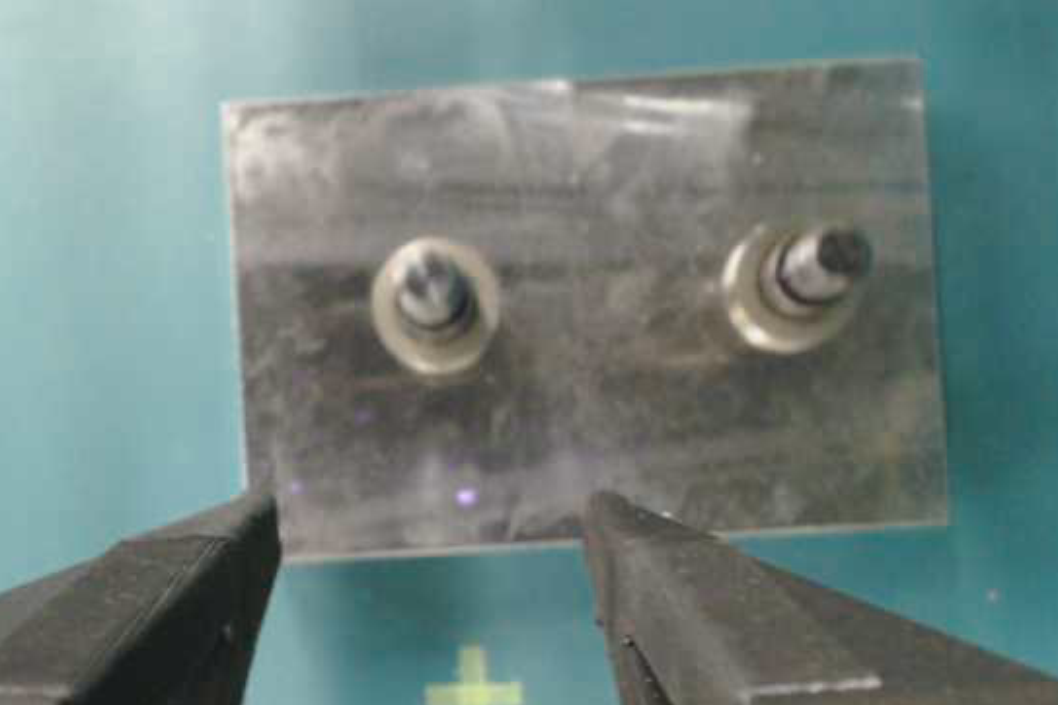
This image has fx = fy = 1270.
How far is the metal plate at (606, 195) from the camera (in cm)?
26.7
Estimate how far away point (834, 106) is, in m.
0.266
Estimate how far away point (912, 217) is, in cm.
26.5
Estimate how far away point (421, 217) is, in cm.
27.0
